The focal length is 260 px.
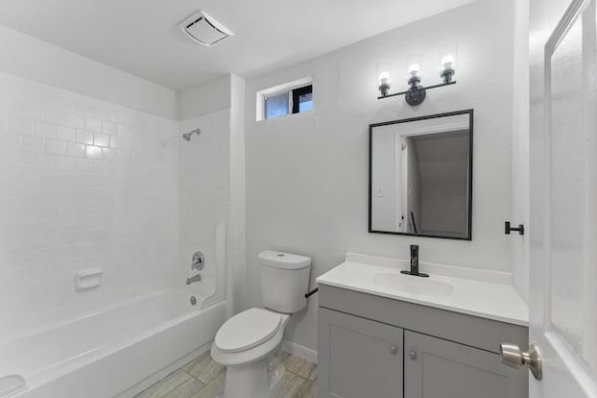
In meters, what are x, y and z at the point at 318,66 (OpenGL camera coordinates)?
(0.16, 1.04, -2.04)

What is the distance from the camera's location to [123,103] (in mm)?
2313

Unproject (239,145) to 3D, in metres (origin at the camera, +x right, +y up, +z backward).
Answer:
(-0.55, 0.49, -2.41)

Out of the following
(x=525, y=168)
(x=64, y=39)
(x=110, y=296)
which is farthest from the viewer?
(x=110, y=296)

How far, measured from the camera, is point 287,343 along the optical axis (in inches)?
85.4

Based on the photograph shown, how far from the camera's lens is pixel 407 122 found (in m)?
1.67

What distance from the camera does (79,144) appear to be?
2.05m

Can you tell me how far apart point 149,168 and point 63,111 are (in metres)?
0.73

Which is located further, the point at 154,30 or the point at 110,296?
the point at 110,296

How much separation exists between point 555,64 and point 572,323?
51 centimetres

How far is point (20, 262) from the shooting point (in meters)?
1.78

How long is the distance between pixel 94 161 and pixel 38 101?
51cm

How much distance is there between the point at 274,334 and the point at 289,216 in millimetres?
874

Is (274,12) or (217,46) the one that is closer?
(274,12)

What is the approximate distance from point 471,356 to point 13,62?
3126 mm

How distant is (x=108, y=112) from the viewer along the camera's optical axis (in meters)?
2.23

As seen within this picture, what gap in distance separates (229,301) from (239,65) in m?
2.05

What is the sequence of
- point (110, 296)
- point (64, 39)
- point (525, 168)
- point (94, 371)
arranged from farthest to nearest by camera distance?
point (110, 296)
point (64, 39)
point (94, 371)
point (525, 168)

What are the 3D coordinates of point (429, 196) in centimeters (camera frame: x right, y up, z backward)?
(82, 2, -163)

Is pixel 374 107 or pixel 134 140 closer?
pixel 374 107

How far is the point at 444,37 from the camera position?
5.14 feet

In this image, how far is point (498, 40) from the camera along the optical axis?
1.42m

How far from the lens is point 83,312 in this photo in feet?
6.76
